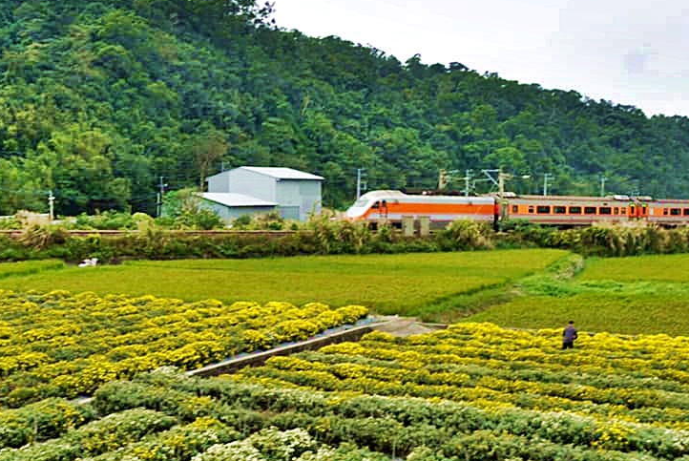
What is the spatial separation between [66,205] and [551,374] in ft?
158

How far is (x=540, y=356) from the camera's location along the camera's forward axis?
49.6 feet

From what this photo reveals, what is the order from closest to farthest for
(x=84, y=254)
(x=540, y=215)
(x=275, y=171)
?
(x=84, y=254) → (x=540, y=215) → (x=275, y=171)

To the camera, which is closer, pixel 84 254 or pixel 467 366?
pixel 467 366

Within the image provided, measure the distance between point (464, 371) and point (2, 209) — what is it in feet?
149

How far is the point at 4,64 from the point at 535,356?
5679 centimetres

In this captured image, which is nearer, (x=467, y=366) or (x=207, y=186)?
(x=467, y=366)

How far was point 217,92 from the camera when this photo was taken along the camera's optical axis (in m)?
74.5

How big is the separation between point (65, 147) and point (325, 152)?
87.5 feet

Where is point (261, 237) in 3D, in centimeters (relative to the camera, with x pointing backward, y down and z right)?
(-3801, 30, -374)

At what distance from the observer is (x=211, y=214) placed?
4197cm

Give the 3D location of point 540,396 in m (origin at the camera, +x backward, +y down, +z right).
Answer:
(-11.87, 2.38, 2.81)

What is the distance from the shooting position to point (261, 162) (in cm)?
7082

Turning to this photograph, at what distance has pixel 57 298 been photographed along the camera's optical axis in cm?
2240

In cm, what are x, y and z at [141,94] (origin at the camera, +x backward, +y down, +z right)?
(-6723, -1081, -1616)

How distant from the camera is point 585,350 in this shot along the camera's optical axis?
15.9 meters

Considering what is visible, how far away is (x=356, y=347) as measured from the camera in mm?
16126

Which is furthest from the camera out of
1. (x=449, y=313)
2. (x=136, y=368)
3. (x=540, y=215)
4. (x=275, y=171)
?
(x=275, y=171)

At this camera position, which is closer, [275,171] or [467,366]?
[467,366]

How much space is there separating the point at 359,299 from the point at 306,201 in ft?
125

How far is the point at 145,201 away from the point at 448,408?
53.3m

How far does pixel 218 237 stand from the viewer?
37238 mm

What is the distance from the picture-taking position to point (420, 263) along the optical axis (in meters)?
34.2
